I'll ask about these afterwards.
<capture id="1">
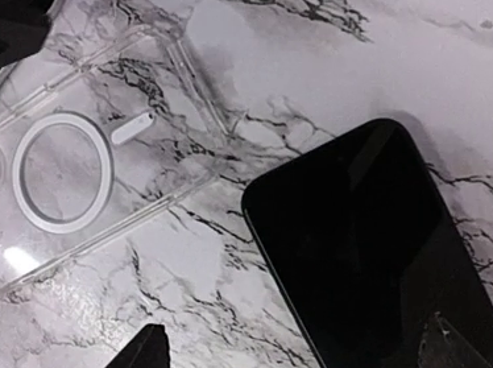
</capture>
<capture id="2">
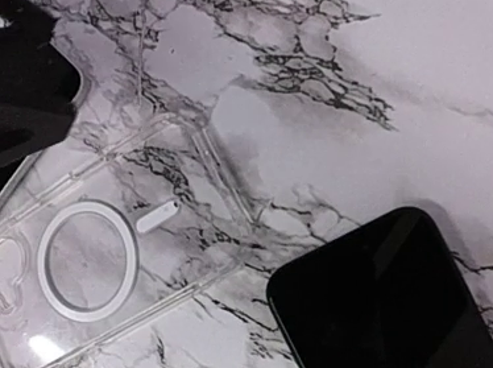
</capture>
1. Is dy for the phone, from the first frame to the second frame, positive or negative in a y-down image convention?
Positive.
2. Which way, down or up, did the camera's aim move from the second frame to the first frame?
Down.
